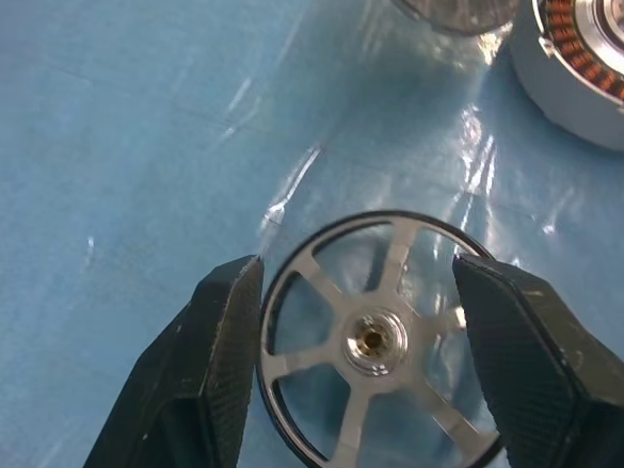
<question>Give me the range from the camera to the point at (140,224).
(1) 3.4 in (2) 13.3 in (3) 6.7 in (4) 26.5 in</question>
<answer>3</answer>
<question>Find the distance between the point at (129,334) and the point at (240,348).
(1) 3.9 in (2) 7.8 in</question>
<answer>1</answer>
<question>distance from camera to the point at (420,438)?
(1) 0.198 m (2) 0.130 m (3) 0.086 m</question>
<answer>2</answer>
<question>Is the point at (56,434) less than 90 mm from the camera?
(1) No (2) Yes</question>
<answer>1</answer>
